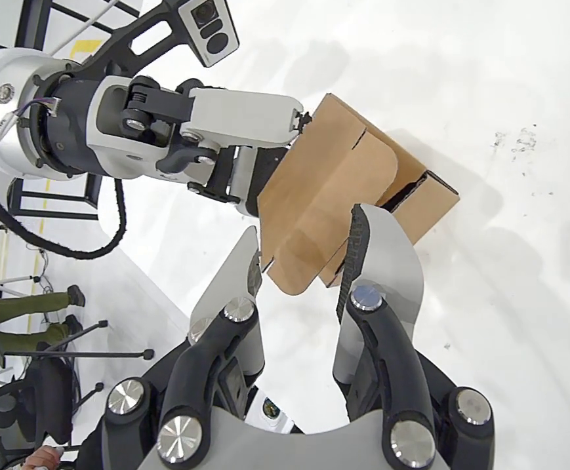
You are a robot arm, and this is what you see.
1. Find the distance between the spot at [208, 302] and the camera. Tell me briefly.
It's roughly 4 inches from the lens.
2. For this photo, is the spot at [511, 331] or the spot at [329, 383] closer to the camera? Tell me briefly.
The spot at [511, 331], it seems.
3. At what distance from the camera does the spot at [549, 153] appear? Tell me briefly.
The spot at [549, 153] sits about 7 inches away.
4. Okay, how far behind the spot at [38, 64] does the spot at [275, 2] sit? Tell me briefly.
I'd say 5 inches.
